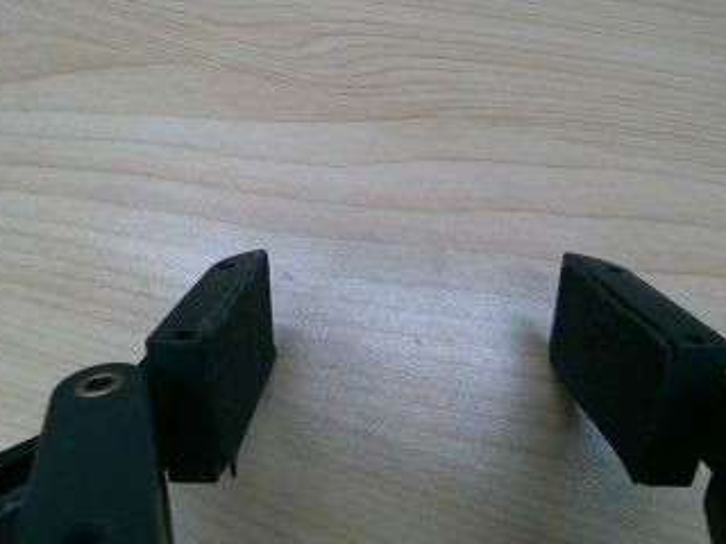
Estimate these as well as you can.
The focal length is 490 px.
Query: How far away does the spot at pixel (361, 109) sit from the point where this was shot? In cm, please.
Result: About 14.4 cm
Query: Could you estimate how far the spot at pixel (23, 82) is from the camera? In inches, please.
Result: About 6.1 in
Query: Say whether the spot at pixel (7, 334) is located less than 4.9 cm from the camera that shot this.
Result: No
